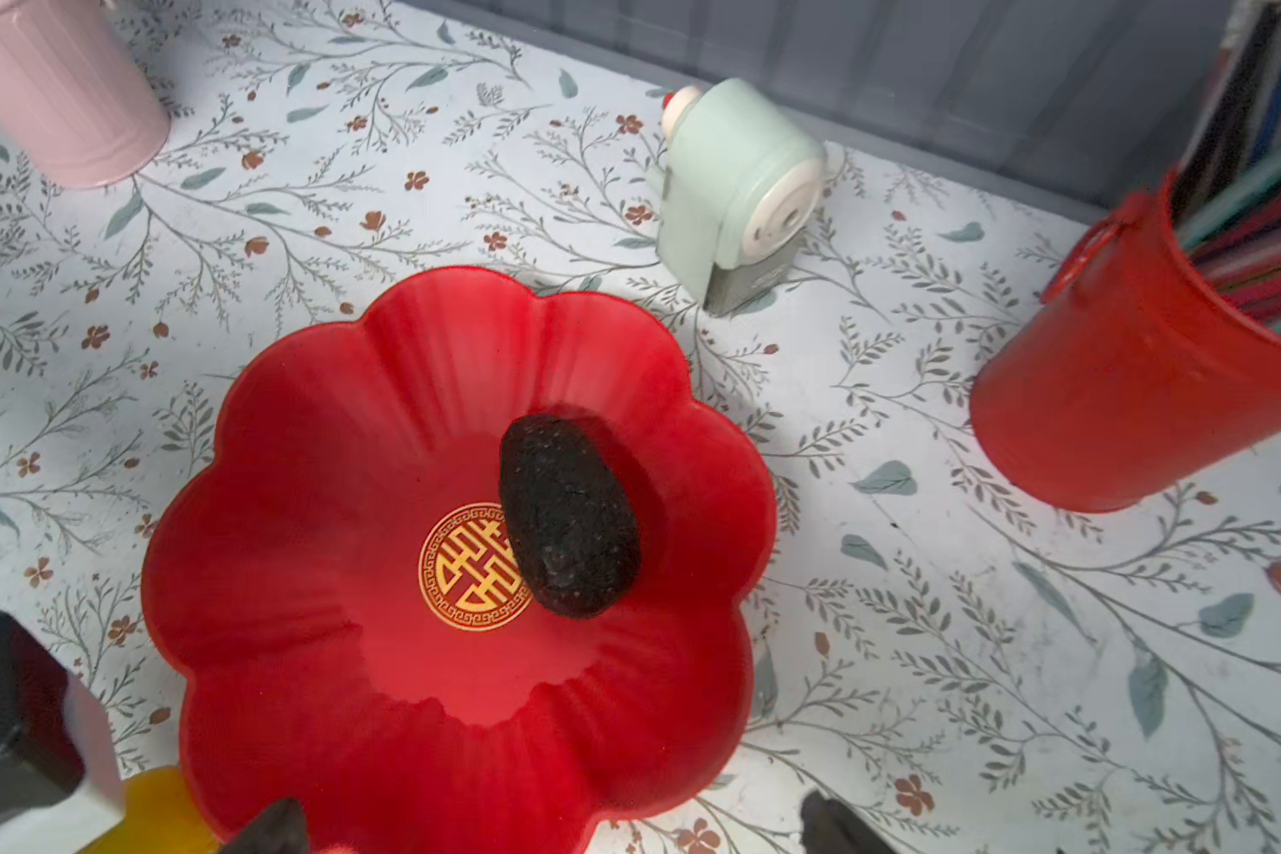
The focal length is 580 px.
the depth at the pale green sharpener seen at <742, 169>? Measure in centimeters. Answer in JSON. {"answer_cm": 25.9}
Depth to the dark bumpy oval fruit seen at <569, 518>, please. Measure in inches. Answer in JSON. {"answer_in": 9.1}
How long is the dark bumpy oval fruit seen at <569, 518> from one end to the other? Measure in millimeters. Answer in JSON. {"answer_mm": 87}
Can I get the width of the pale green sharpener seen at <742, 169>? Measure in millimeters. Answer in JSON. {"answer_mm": 75}
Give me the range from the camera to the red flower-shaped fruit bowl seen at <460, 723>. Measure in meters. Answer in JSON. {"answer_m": 0.255}
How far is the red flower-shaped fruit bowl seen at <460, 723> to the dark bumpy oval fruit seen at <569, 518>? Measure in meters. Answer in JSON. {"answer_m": 0.100}
